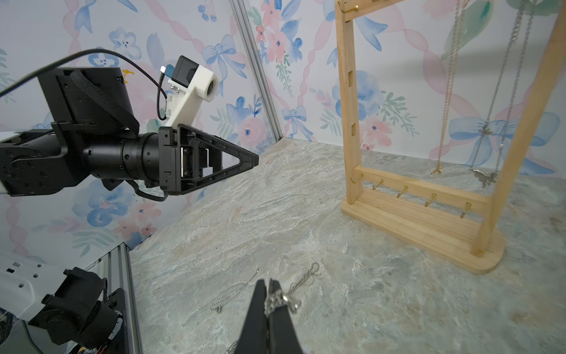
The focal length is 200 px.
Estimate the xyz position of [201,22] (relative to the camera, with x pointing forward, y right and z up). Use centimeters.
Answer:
(66.1, -23.0, 48.1)

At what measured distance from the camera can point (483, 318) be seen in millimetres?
255

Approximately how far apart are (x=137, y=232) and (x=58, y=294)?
0.380 m

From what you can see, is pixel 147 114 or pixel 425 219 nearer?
pixel 425 219

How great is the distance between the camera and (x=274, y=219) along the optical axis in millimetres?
518

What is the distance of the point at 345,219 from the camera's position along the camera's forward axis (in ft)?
1.464

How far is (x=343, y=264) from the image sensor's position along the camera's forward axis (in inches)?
14.50

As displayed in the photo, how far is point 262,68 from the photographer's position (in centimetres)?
81.0

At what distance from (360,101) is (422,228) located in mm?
369

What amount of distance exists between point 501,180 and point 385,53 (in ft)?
1.207

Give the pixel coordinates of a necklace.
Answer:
(276, 302)

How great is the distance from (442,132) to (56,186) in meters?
0.708

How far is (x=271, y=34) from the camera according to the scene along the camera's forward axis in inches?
27.17

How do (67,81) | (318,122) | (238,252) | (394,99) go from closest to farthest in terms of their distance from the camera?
1. (67,81)
2. (238,252)
3. (394,99)
4. (318,122)

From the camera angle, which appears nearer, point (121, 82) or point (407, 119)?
point (121, 82)

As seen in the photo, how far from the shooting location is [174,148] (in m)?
0.196

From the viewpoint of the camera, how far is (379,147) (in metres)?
0.611

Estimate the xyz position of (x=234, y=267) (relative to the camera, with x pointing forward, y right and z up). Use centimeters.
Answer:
(44.5, -8.1, -18.8)
